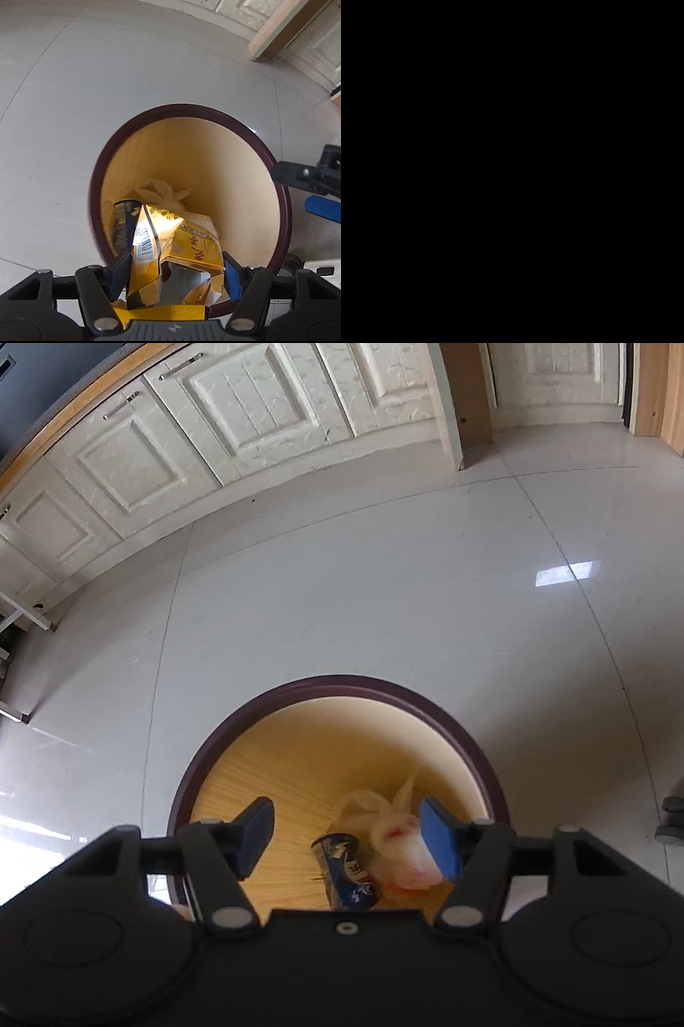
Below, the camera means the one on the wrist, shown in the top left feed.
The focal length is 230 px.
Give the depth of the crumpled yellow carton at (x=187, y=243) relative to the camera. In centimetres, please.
12.8 cm.

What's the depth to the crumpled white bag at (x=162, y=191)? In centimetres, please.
45.2 cm.

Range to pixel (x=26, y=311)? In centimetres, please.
5.4 cm.

